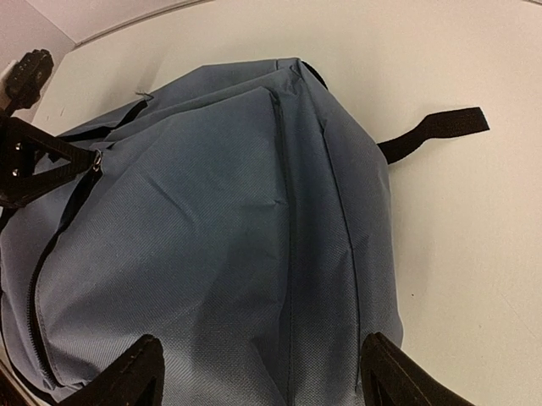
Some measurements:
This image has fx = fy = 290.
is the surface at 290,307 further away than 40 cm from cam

No.

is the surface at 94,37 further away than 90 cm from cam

No.

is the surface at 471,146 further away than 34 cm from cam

No.

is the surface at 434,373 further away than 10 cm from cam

Yes.

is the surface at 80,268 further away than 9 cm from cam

Yes.

